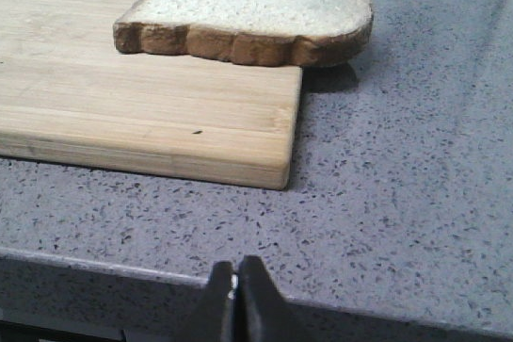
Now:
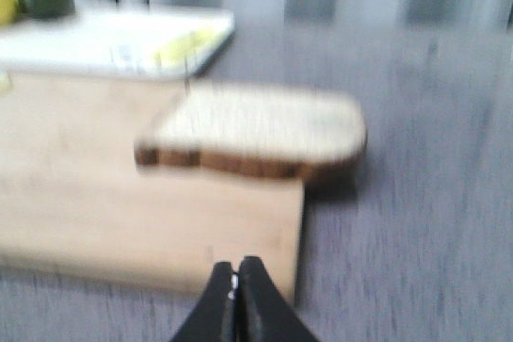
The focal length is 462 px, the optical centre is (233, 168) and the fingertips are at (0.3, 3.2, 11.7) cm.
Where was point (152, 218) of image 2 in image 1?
[134, 100]
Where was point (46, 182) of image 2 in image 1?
[17, 64]
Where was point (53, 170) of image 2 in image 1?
[25, 52]
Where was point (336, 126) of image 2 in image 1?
[339, 5]
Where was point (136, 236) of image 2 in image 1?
[116, 118]
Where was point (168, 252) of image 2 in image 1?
[151, 132]
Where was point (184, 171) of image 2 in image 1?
[169, 54]
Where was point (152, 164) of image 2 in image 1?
[133, 46]
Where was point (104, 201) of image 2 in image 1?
[82, 84]
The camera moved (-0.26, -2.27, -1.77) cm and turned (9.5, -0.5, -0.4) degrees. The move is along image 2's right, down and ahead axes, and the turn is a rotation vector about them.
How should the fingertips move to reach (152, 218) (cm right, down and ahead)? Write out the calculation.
Same point in image 1: (134, 100)
Lens distortion: small
With the camera's turn undone = (134, 100) rotated by (-9.5, 0.5, 0.4) degrees = (139, 176)
Shift in y = 176 − 218 = -42 px
Pixels from centre = 176 − 168 = 8 px
Depth = (focal length × move down − pixels from centre × move ahead) / shift = (462 × (-2.27) − 8 × (-1.77)) / (-42) = (-1048.74 − (-14.16)) / (-42) = -1034.58 / (-42) = 24.6 cm
Right of the camera = (x − centre x) × depth / focal length = (152 − 233) × 24.6 / 462 = -4.3 cm
Down from the camera = (y − centre y) × depth / focal length = (218 − 168) × 24.6 / 462 = 2.7 cm
From the fingertips = (right, down, depth) − fingertips = (-4.3, 2.7, 24.6) − (0.3, 3.2, 11.7) = (-4.6, -0.5, 12.9) cm
Is that point where the fingertips would close? no
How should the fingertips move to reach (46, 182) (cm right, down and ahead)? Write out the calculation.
Same point in image 1: (17, 64)
Lens distortion: small
With the camera's turn undone = (17, 64) rotated by (-9.5, 0.5, 0.4) degrees = (27, 141)
Shift in y = 141 − 182 = -41 px
Pixels from centre = 141 − 168 = -27 px
Depth = (focal length × move down − pixels from centre × move ahead) / shift = (462 × (-2.27) − (-27) × (-1.77)) / (-41) = (-1048.74 − 47.79) / (-41) = -1096.53 / (-41) = 26.7 cm
Right of the camera = (x − centre x) × depth / focal length = (46 − 233) × 26.7 / 462 = -10.8 cm
Down from the camera = (y − centre y) × depth / focal length = (182 − 168) × 26.7 / 462 = 0.8 cm
From the fingertips = (right, down, depth) − fingertips = (-10.8, 0.8, 26.7) − (0.3, 3.2, 11.7) = (-11.1, -2.4, 15.0) cm
Is that point where the fingertips would close? no
